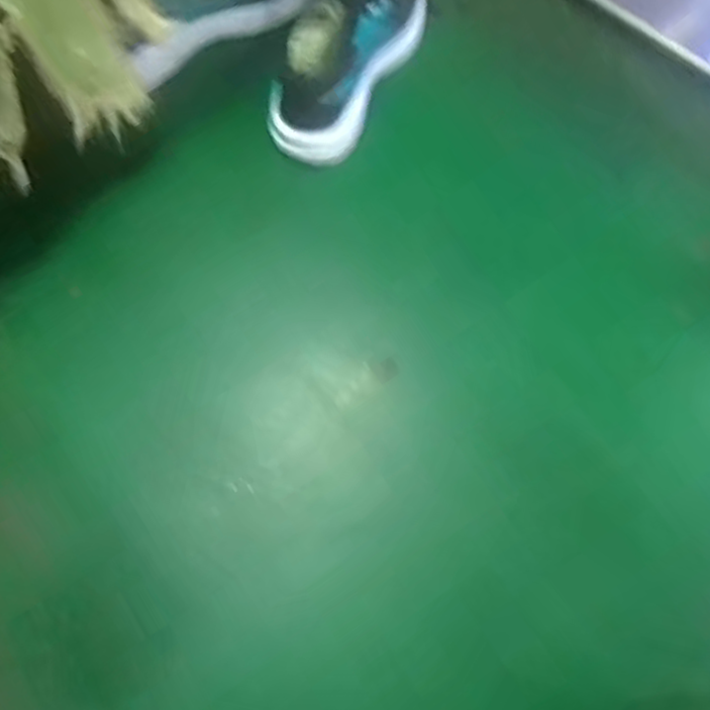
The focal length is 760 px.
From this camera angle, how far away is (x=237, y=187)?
0.66 meters

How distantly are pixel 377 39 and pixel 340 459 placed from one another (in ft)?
1.15

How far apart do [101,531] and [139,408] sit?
95 millimetres

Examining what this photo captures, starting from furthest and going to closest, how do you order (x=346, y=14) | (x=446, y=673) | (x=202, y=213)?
1. (x=202, y=213)
2. (x=346, y=14)
3. (x=446, y=673)

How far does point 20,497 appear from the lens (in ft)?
1.91

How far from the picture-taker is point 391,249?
633 mm

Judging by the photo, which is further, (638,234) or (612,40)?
(612,40)

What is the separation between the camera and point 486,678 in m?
0.53

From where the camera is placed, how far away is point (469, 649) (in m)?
0.54

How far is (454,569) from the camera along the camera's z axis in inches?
21.88

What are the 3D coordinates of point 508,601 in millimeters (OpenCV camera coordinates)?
(110, 175, 546)

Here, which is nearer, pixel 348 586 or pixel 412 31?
pixel 348 586

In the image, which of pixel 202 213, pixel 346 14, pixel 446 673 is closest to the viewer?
pixel 446 673

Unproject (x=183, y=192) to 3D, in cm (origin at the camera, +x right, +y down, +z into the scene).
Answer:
(-14.8, -14.1, 65.3)

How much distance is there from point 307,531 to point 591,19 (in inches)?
20.83

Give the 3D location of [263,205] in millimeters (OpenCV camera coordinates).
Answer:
(-79, -130, 652)

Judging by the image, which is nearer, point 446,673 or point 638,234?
point 446,673

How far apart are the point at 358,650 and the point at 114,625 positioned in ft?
0.57

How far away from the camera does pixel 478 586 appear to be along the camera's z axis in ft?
1.81

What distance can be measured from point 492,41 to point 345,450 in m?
0.41

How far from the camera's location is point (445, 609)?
54.6 centimetres

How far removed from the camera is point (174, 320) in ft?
2.02

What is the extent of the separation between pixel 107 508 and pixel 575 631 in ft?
1.15
